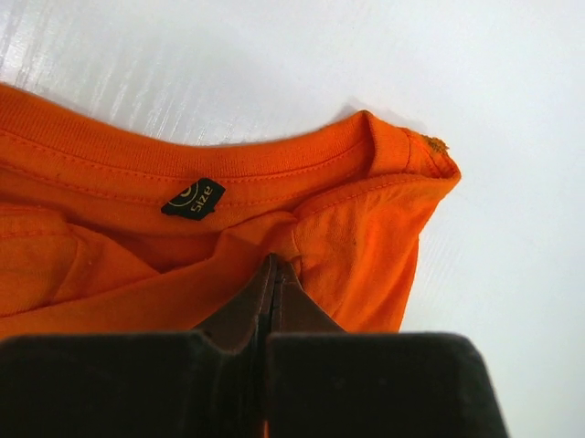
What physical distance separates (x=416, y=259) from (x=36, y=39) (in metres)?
0.173

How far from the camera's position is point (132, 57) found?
109 mm

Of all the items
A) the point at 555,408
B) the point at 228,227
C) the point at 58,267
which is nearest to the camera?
the point at 58,267

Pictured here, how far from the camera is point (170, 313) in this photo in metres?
0.135

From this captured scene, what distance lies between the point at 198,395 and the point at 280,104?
11.3 cm

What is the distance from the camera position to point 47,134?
104 mm

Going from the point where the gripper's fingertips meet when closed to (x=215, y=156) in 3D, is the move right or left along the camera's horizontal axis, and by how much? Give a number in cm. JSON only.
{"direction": "left", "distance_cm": 2.2}

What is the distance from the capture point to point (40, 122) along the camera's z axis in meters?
0.103

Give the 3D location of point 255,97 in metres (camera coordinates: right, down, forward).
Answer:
(-0.014, -0.046, 0.129)

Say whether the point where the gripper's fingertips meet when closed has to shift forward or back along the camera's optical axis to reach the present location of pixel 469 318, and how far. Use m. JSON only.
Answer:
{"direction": "forward", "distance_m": 0.076}

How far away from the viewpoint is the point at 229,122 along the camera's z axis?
128mm

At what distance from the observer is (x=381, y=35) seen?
143mm

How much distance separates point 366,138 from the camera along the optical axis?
15.0 cm

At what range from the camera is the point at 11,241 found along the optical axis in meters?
0.103

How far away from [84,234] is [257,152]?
6.5 cm

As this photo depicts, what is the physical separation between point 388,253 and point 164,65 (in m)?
0.121

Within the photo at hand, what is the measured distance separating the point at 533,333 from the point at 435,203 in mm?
175

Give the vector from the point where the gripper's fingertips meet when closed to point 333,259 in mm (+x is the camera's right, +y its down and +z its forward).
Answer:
(23, -3, 2)

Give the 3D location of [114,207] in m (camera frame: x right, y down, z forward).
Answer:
(-0.060, -0.005, 0.118)

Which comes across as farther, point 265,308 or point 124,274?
point 124,274

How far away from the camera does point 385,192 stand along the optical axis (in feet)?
0.491

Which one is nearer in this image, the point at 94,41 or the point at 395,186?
the point at 94,41

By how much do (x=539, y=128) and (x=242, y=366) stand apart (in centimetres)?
22.4

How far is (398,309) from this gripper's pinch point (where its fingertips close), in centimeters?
7.2

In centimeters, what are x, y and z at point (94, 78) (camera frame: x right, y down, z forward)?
(-6.0, -4.4, 10.7)

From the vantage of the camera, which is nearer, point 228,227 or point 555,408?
point 228,227

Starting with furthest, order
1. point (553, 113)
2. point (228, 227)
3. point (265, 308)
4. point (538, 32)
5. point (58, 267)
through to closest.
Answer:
point (553, 113) → point (538, 32) → point (228, 227) → point (58, 267) → point (265, 308)
